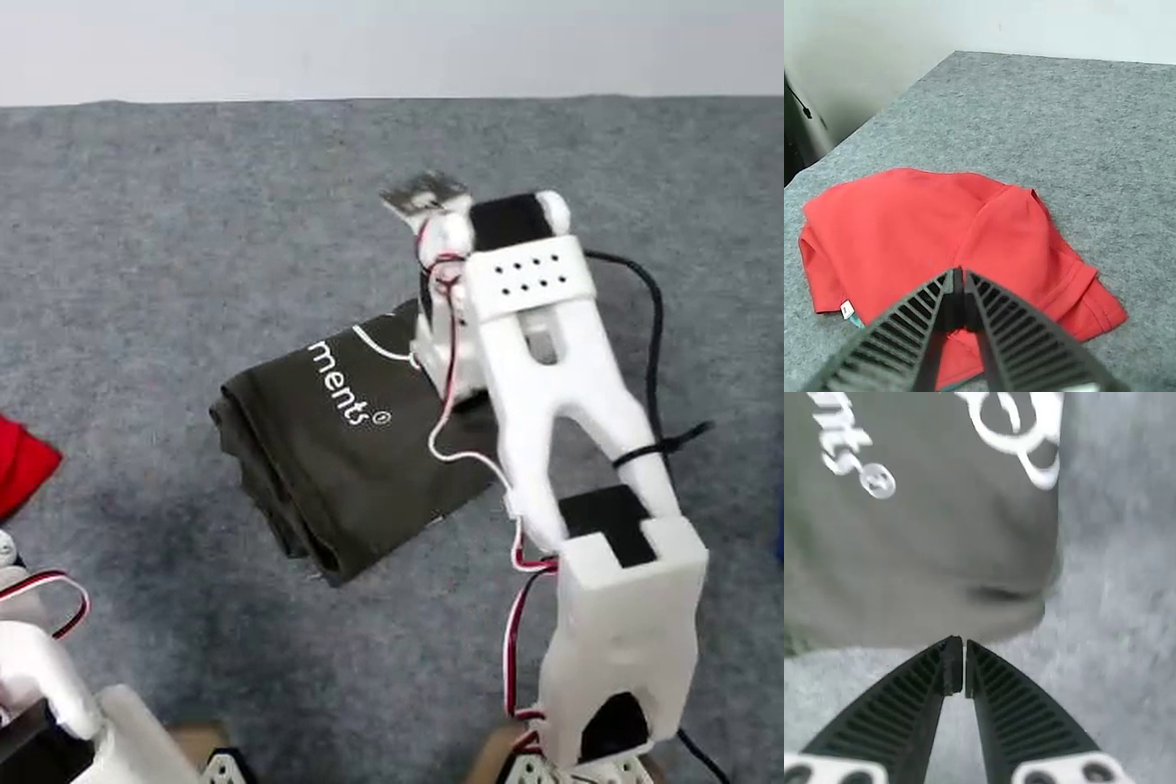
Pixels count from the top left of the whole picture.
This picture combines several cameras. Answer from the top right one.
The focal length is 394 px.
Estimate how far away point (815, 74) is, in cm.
87.0
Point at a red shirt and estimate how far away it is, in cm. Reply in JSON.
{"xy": [928, 229], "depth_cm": 28.1}
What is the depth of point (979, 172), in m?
0.391
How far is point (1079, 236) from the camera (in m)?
0.308
